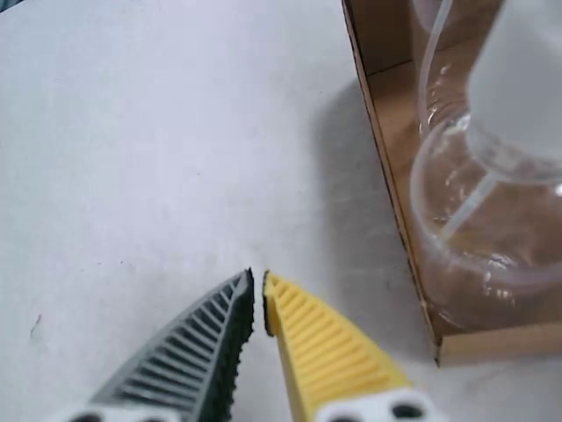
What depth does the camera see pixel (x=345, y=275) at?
~17.7 centimetres
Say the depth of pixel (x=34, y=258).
~24.1 centimetres
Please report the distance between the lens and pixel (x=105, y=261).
~22.3 centimetres
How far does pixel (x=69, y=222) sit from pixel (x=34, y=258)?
~2.9 centimetres
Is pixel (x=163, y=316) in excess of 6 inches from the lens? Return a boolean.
true
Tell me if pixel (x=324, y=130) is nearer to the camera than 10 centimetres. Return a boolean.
false
